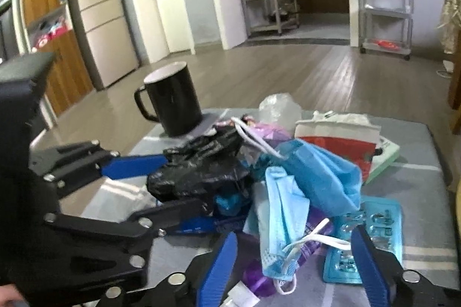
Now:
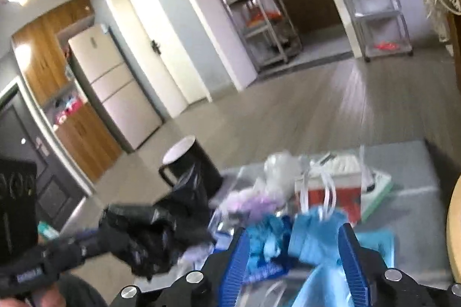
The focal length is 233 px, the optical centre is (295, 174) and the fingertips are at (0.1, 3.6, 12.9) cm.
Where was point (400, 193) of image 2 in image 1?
[404, 166]
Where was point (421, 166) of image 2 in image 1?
[424, 147]
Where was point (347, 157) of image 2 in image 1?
[356, 115]
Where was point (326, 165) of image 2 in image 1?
[333, 118]
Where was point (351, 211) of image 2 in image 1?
[361, 167]
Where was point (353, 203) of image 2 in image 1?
[365, 159]
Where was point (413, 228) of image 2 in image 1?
[419, 203]
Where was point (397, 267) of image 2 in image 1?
[403, 239]
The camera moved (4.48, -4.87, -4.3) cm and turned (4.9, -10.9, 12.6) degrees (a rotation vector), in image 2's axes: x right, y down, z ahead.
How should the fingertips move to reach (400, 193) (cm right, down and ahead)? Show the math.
Match in image 1: (404, 166)
Lens distortion: small
Without the rotation = (404, 166) rotated by (-4.9, 10.9, -12.6) degrees = (460, 155)
Shift in x = 460 − 400 = 60 px
Pixels from centre = 460 − 295 = 165 px
Depth = (focal length × move right − pixels from centre × move ahead) / shift = (233 × 4.48 − 165 × (-4.3)) / 60 = (1043.84 − (-709.5)) / 60 = 1753.34 / 60 = 29.2 cm
Right of the camera ≈ 14.2 cm
Down from the camera ≈ 2.6 cm
From the fingertips = (right, down, depth) − fingertips = (14.2, 2.6, 29.2) − (0.1, 3.6, 12.9) = (14.1, -1.0, 16.3) cm
Between the fingers? no
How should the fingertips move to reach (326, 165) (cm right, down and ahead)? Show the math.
Match in image 1: (333, 118)
Lens distortion: small
Without the rotation = (333, 118) rotated by (-4.9, 10.9, -12.6) degrees = (367, 125)
Shift in x = 367 − 326 = 41 px
Pixels from centre = 367 − 295 = 72 px
Depth = (focal length × move right − pixels from centre × move ahead) / shift = (233 × 4.48 − 72 × (-4.3)) / 41 = (1043.84 − (-309.6)) / 41 = 1353.44 / 41 = 33.0 cm
Right of the camera = (x − centre x) × depth / focal length = (326 − 295) × 33.0 / 233 = 4.4 cm
Down from the camera = (y − centre y) × depth / focal length = (165 − 174) × 33.0 / 233 = -1.3 cm
From the fingertips = (right, down, depth) − fingertips = (4.4, -1.3, 33.0) − (0.1, 3.6, 12.9) = (4.3, -4.9, 20.1) cm
Between the fingers? no
